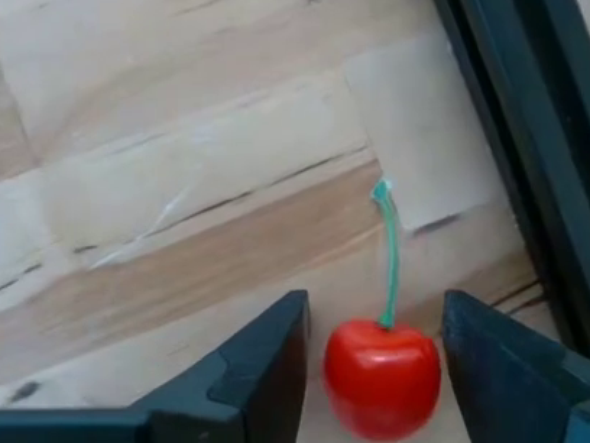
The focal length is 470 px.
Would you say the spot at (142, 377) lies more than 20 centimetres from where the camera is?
no
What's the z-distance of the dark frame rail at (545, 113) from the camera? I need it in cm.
9.8 centimetres, roughly.
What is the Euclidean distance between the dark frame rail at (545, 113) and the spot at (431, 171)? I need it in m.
I'd say 0.029 metres.
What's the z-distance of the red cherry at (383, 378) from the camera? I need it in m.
Looks like 0.100 metres.
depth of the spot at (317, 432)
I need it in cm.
It's roughly 11.4 centimetres from the lens.
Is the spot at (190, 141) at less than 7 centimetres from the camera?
no
